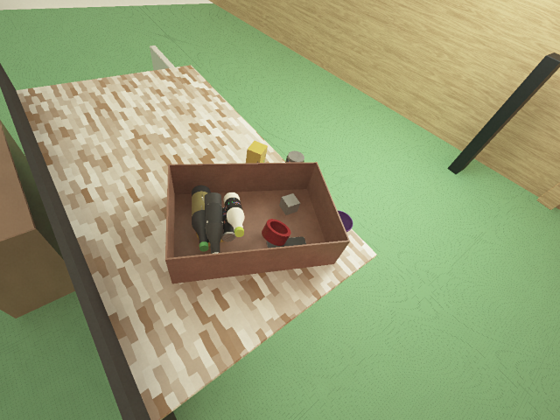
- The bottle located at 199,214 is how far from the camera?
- Approximately 1.001 m.
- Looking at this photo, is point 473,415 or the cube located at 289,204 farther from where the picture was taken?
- The more distant is point 473,415.
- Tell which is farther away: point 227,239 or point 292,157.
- Looks like point 292,157.
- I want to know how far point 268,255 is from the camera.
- 0.925 m from the camera.
